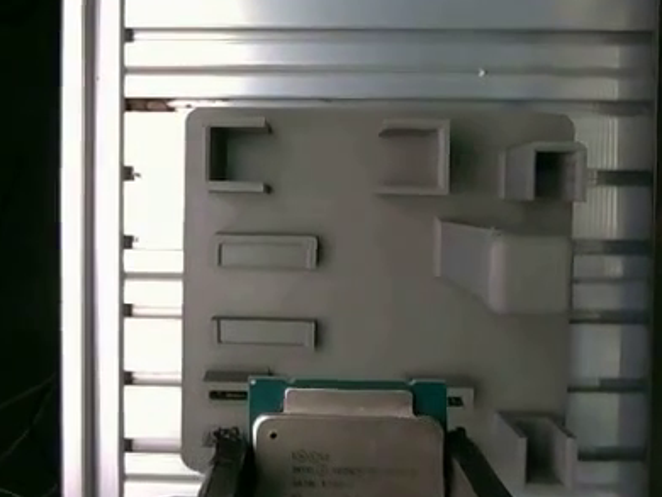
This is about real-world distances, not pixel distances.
* **point-to-point distance the spot at (78, 404)–the spot at (343, 245):** 18 centimetres.
* **the grey fixture block at (386, 280) depth:** 38 centimetres.
* **camera range to the spot at (78, 404):** 39 centimetres.
